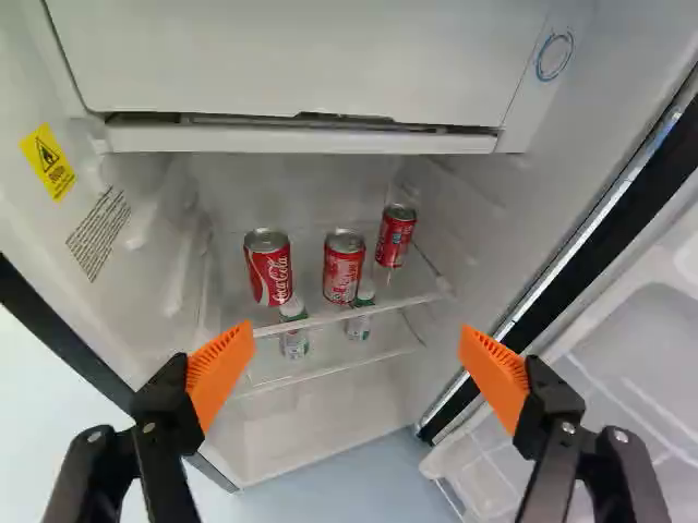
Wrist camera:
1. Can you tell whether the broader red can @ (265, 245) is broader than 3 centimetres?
yes
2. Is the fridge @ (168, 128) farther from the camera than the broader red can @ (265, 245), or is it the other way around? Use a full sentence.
Given the fridge @ (168, 128) and the broader red can @ (265, 245), the farther one from the lens is the broader red can.
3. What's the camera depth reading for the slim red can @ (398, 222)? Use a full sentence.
The slim red can @ (398, 222) has a depth from the camera of 41 centimetres.
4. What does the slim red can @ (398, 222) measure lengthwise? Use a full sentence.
Along its longest axis, the slim red can @ (398, 222) measures 11 centimetres.
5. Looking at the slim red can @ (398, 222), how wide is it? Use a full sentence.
From the image, the width of the slim red can @ (398, 222) is estimated at 5 centimetres.
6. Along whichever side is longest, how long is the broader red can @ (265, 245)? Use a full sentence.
Measured end to end, the broader red can @ (265, 245) is approximately 11 centimetres.
